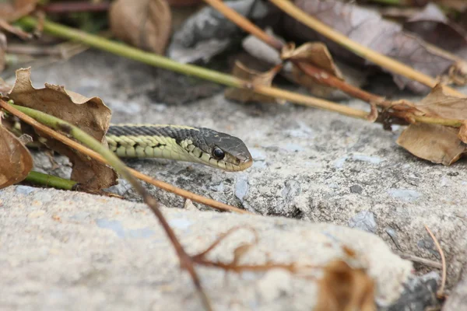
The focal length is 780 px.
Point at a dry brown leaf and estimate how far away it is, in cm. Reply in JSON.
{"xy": [74, 115], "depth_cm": 27.5}
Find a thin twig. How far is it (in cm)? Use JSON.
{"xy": [189, 70], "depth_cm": 33.7}
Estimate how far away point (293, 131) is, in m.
0.328
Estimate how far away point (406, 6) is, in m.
0.397
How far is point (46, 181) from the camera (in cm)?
27.6
